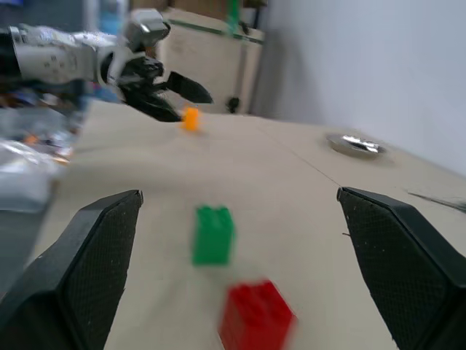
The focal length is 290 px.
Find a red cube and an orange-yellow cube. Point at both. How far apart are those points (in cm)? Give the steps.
Red cube: at (256, 314), depth ≈ 15.6 cm
Orange-yellow cube: at (191, 118), depth ≈ 58.0 cm
Offset in the image plane ≈ 21.0 cm
Depth offset = 58.0 - 15.6 = 42.4 cm
Straight-line distance = √(offset in the image plane² + depth offset²) = √(21.0² + 42.4²) = 47.3 cm
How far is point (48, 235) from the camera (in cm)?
24.8
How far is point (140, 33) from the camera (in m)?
0.315
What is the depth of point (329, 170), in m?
0.537
